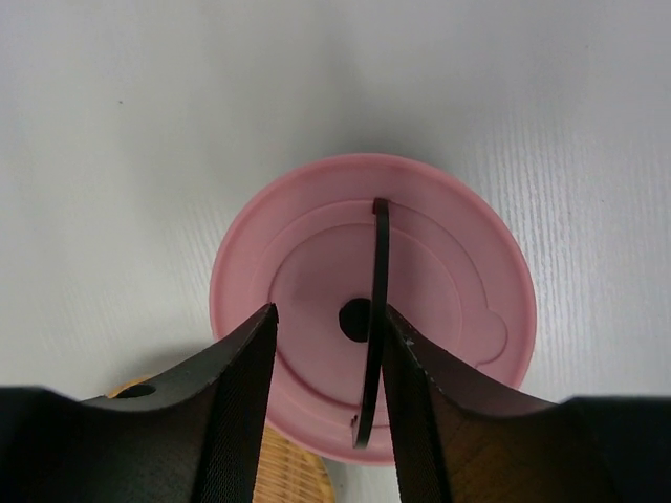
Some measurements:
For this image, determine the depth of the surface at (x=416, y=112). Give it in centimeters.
20.1 cm
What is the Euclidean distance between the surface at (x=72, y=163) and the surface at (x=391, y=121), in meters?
0.188 m
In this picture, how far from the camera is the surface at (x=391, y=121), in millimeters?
204 mm
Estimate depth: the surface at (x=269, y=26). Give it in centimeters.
20.3 cm
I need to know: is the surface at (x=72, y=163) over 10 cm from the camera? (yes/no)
yes
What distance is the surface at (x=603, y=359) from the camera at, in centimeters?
21.5 cm
